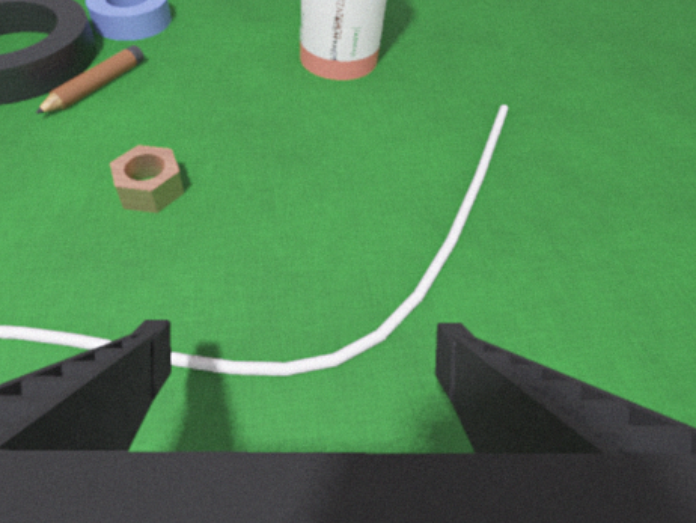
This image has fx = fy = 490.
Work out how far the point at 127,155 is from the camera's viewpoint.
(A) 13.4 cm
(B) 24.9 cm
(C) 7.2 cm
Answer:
B
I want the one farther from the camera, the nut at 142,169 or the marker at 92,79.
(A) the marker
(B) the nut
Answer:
A
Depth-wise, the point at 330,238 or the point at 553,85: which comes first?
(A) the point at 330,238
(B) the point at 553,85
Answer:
A
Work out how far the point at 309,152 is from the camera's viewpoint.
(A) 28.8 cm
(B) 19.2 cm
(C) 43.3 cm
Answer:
A
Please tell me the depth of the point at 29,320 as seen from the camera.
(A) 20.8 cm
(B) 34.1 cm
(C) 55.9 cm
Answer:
A
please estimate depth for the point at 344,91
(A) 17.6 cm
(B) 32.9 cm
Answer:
B
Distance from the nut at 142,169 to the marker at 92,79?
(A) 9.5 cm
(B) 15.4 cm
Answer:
A
